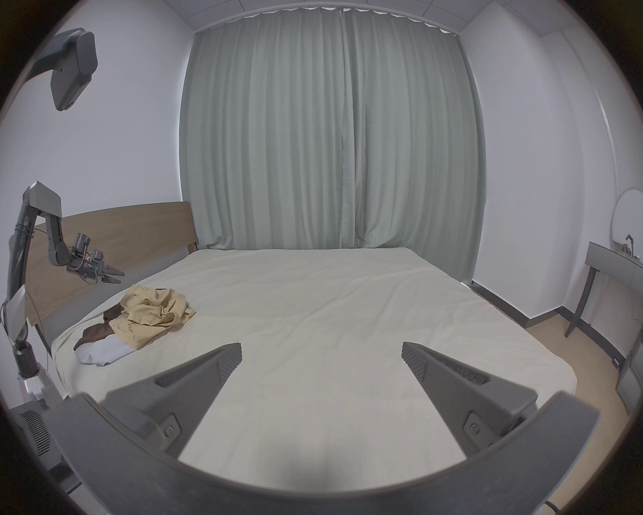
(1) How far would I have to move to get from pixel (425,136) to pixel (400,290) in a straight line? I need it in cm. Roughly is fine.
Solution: 132 centimetres
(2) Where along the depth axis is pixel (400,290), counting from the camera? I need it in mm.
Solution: 732 millimetres
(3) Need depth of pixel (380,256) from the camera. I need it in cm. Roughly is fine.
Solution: 124 centimetres
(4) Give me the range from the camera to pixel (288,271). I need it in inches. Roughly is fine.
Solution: 39 inches
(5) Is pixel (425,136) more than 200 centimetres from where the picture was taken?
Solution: No
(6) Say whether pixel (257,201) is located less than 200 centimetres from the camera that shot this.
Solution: Yes
